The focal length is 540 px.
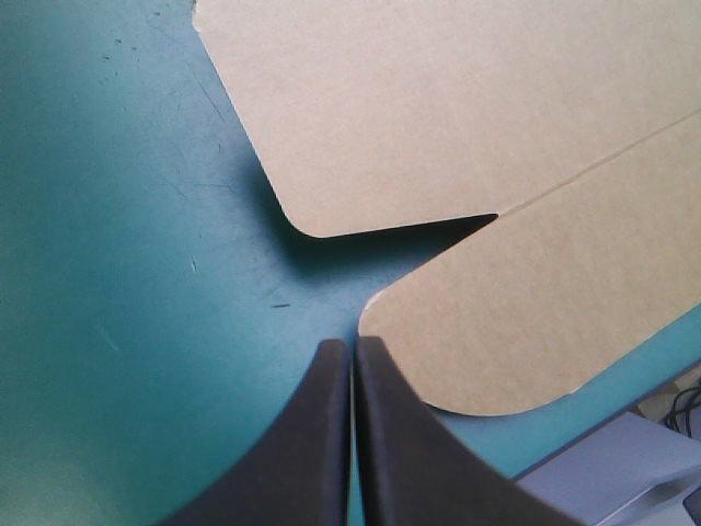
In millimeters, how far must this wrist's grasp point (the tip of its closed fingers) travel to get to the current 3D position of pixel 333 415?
36

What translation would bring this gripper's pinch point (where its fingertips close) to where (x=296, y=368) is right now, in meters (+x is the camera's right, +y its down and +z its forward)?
(-0.027, 0.038, 0.162)

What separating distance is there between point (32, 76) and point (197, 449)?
232mm

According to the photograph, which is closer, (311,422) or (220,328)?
(311,422)

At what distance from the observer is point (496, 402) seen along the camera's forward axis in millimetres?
272

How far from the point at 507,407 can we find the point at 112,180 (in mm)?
243

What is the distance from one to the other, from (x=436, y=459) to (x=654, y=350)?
0.29 meters

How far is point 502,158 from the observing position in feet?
0.94

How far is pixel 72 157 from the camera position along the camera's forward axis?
0.30 meters

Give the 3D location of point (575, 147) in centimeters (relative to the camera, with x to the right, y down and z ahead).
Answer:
(12.6, -4.9, 30.0)

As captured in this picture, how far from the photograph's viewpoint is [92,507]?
0.25 metres

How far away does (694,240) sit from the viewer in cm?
30.7

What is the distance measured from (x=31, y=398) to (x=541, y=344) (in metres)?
0.25

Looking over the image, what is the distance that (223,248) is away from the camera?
29.8 cm

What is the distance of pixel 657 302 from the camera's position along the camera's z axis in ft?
0.97

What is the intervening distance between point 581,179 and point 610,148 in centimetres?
2.7

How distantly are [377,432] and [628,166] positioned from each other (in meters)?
0.28

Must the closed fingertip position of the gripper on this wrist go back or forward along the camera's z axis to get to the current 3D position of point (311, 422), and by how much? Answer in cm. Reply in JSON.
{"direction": "back", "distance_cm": 3.7}

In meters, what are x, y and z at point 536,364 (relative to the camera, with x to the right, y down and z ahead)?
(0.097, 0.065, 0.277)

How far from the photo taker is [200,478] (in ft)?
0.86

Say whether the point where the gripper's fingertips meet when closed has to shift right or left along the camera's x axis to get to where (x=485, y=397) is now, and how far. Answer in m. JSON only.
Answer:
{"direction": "right", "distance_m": 0.068}

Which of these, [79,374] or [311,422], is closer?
[311,422]

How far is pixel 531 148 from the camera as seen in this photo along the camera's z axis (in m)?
0.29

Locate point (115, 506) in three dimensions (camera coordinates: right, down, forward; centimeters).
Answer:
(-10.6, 12.5, 25.3)
